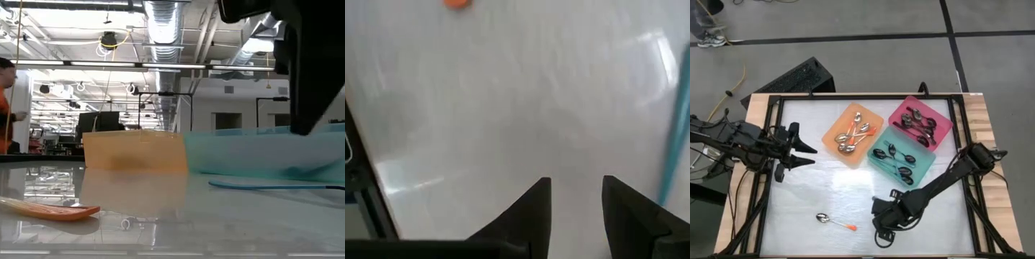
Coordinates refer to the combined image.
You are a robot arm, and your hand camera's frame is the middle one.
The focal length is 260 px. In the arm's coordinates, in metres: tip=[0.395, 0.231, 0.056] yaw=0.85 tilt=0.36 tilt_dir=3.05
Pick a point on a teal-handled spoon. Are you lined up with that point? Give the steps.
Teal-handled spoon: pixel (685, 104)
Where the gripper would land: (586, 170)
Gap right in the picture ≈ 0.056 m
Gap up in the picture ≈ 0.040 m
Picture right, in the arm's axes = (cos(yaw), sin(yaw)) = (cos(0.85), sin(0.85)) = (0.660, 0.751)
Picture up, in the arm's axes = (-sin(yaw), cos(yaw)) = (-0.751, 0.660)
Move = gap right * picture right + gap up * picture up = 0.056 * (0.660, 0.751) + 0.040 * (-0.751, 0.660) = (0.007, 0.068) m
Target = tip + move = (0.395, 0.231) + (0.007, 0.068) = (0.402, 0.299) m
Length of the move = sqrt(0.007^2 + 0.068^2) = 0.068 m
Lined up (within 0.02 m)? 0.068 >= 0.02, so no
